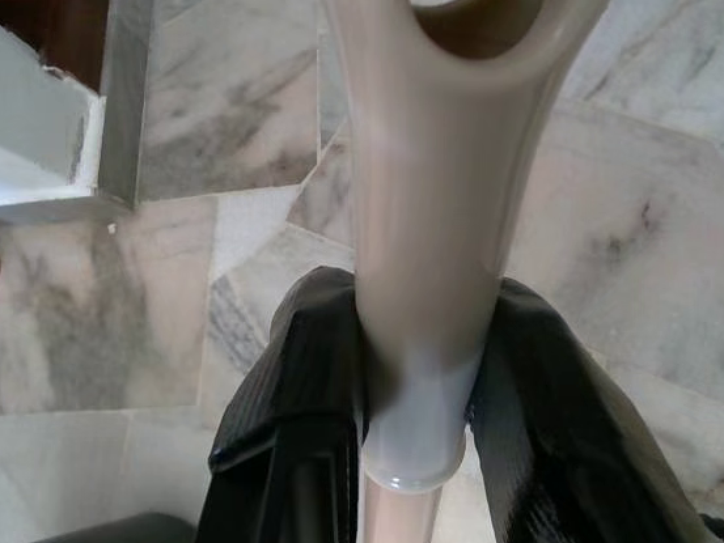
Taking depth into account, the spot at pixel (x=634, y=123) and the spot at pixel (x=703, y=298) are 248 millimetres apart.
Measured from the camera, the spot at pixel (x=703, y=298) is 653 millimetres away.
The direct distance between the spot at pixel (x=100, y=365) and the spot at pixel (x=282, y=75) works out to 536 millimetres.
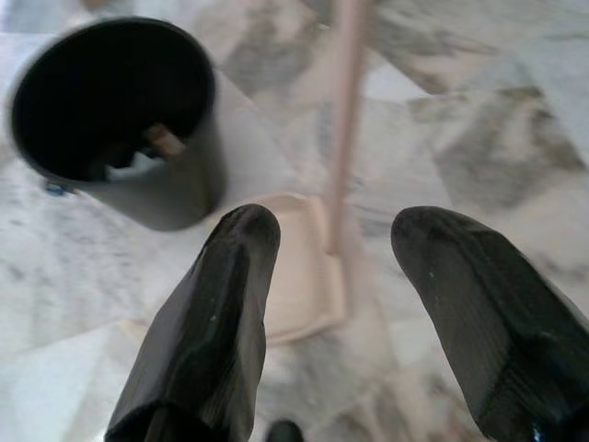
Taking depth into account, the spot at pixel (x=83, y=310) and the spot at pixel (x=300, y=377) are 428 millimetres apart.
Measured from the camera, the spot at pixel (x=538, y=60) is 895 millimetres away.
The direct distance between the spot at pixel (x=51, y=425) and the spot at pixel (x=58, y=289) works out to 236 millimetres.
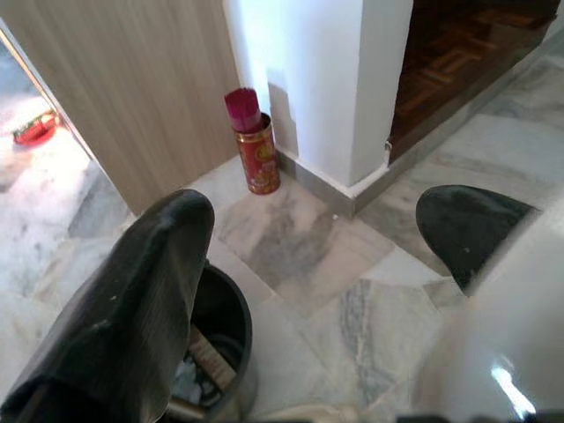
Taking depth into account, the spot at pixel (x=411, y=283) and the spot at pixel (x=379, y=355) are 199 millimetres apart.
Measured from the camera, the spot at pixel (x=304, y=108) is 886 millimetres away.
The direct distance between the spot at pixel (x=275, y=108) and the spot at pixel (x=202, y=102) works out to 221 millimetres.
